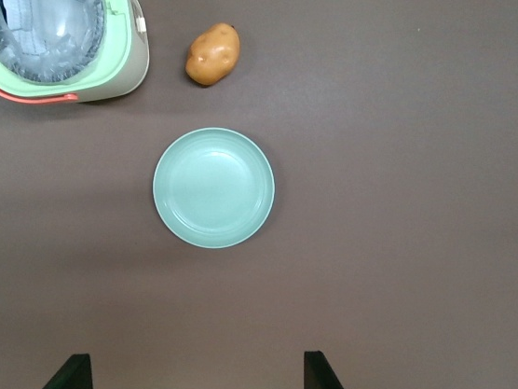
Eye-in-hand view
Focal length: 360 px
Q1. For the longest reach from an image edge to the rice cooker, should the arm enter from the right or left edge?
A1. right

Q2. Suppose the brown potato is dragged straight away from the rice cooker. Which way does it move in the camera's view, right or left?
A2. right

